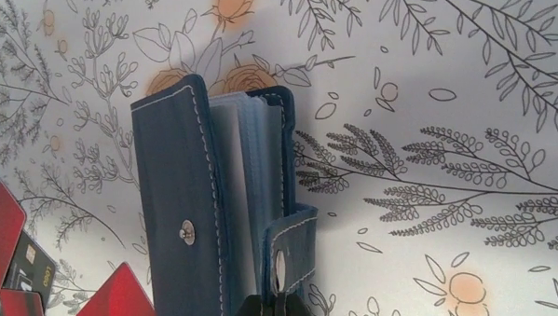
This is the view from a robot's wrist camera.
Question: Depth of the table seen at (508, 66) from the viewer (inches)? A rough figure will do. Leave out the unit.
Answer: 5

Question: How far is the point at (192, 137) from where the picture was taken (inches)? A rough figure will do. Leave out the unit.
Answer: 5

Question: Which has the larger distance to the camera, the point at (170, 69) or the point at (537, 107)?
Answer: point at (170, 69)

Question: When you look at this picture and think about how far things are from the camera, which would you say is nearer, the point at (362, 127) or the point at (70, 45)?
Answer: point at (362, 127)

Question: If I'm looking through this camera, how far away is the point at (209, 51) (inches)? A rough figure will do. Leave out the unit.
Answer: 7

